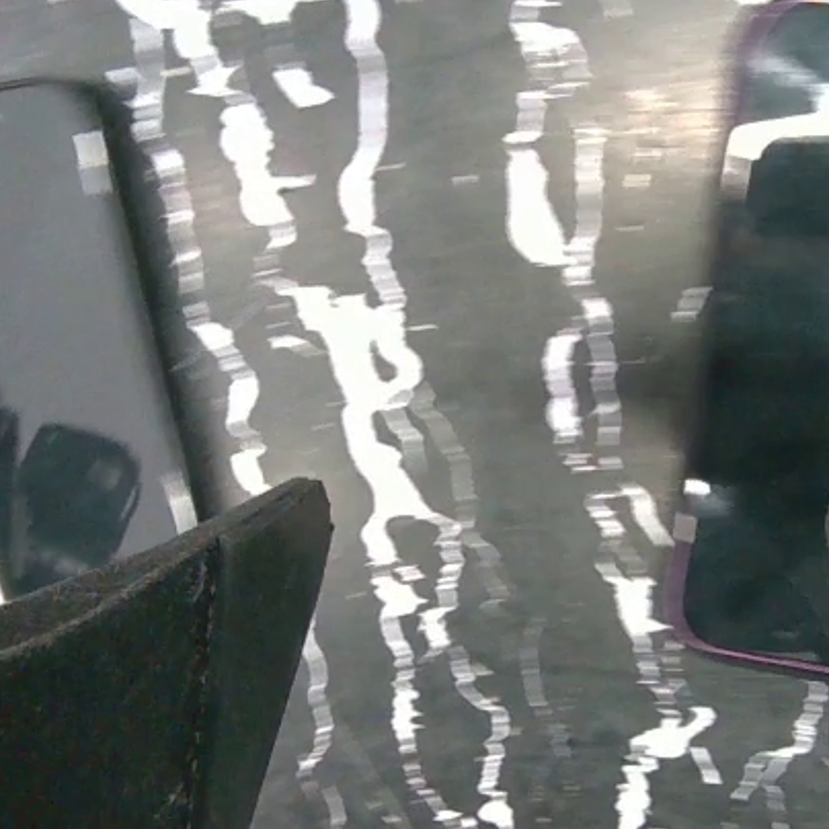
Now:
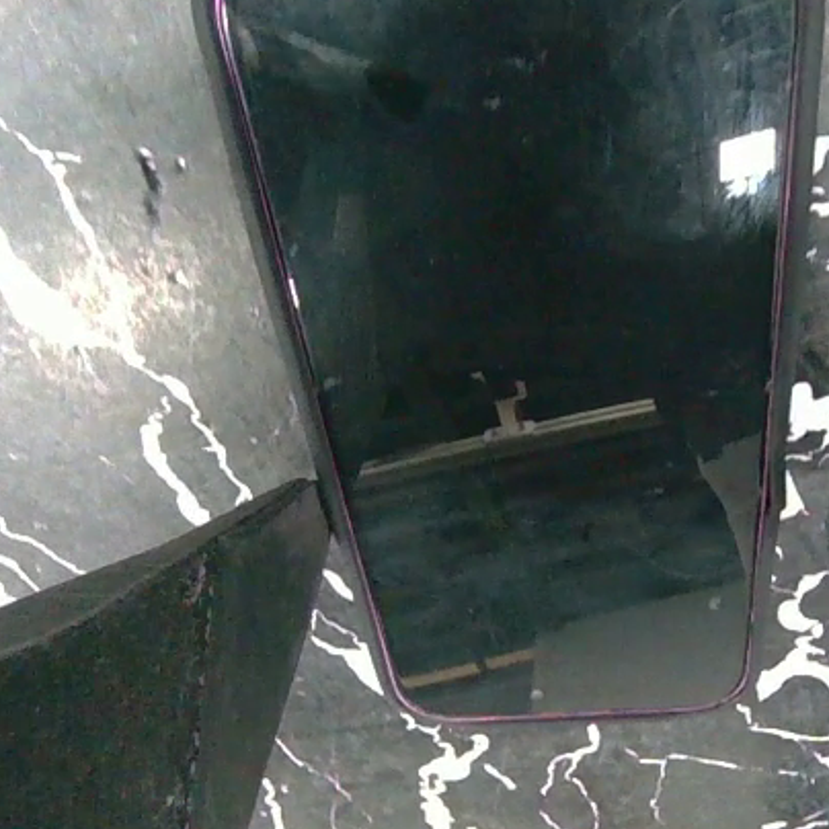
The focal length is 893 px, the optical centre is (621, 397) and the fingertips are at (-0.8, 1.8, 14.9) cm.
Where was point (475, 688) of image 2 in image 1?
[731, 621]
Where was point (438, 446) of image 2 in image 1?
[779, 384]
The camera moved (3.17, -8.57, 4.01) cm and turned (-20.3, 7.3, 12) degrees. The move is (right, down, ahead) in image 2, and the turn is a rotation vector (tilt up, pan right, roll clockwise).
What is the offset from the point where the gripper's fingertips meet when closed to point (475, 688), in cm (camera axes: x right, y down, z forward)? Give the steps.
Match in image 1: (731, 621)
Lens distortion: small
Without the rotation = (731, 621) rotated by (20.3, -7.3, -12) degrees = (625, 286)
Disparity in y = 286 - 688 = -402 px
Pixels from centre = 286 - 397 = -111 px
Depth = (focal length * move down - pixels from centre * move ahead) / disparity = (893 * (-8.57) - (-111) * 4.01) / (-402) = (-7653.01 - (-445.11)) / (-402) = -7207.9 / (-402) = 17.9 cm
Right of the camera = (x - centre x) * depth / focal length = (475 - 621) * 17.9 / 893 = -2.9 cm
Down from the camera = (y - centre y) * depth / focal length = (688 - 397) * 17.9 / 893 = 5.8 cm
From the fingertips = (right, down, depth) - fingertips = (-2.9, 5.8, 17.9) - (-0.8, 1.8, 14.9) = (-2.1, 4.0, 3.0) cm
Is that point where the fingertips would close? no
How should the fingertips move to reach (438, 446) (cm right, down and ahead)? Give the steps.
Match in image 1: (779, 384)
Lens distortion: small
Without the rotation = (779, 384) rotated by (20.3, -7.3, -12) degrees = (630, 33)
Disparity in y = 33 - 446 = -413 px
Pixels from centre = 33 - 397 = -364 px
Depth = (focal length * move down - pixels from centre * move ahead) / disparity = (893 * (-8.57) - (-364) * 4.01) / (-413) = (-7653.01 - (-1459.64)) / (-413) = -6193.37 / (-413) = 15.0 cm
Right of the camera = (x - centre x) * depth / focal length = (438 - 621) * 15.0 / 893 = -3.1 cm
Down from the camera = (y - centre y) * depth / focal length = (446 - 397) * 15.0 / 893 = 0.8 cm
From the fingertips = (right, down, depth) - fingertips = (-3.1, 0.8, 15.0) - (-0.8, 1.8, 14.9) = (-2.3, -1.0, 0.1) cm
Is that point where the fingertips would close? maybe
